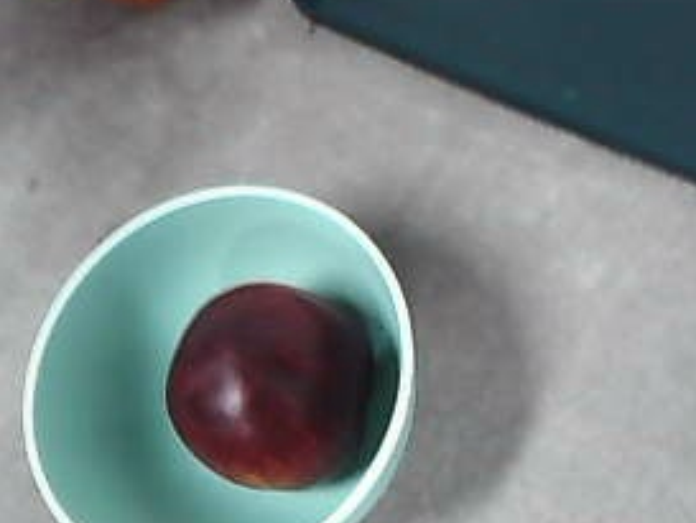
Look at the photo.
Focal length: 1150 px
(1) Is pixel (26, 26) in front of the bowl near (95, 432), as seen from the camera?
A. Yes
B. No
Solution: B.
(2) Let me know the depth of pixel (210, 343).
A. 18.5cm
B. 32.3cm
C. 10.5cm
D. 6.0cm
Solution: B.
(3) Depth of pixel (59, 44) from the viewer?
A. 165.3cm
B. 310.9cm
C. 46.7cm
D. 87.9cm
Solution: C.
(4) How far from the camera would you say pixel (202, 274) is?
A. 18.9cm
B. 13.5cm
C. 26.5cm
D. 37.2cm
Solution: D.
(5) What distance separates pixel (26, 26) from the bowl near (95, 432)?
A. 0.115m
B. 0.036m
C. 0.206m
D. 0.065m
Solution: C.
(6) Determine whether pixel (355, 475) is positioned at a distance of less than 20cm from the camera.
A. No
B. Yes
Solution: A.
